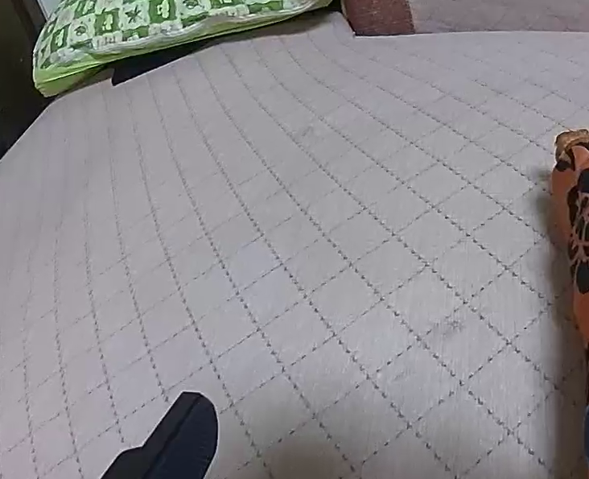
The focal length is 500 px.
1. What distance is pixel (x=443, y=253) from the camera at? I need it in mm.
287 millimetres
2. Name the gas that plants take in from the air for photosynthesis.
Carbon dioxide
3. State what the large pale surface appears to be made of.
It appears to be made of quilted fabric.
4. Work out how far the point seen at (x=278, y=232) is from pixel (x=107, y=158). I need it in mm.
291 millimetres
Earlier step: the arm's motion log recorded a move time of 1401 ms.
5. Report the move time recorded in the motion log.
1401 ms
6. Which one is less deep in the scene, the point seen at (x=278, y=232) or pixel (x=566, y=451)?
pixel (x=566, y=451)
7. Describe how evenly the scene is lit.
The light is soft and fairly even, with darker shading toward the bottom and right edges.
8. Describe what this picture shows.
A pale surface with diamond-pattern stitching fills the view, with a green and white patterned cushion at the top left, an orange and black patterned item at the right edge, and a dark gripper tip at the bottom.
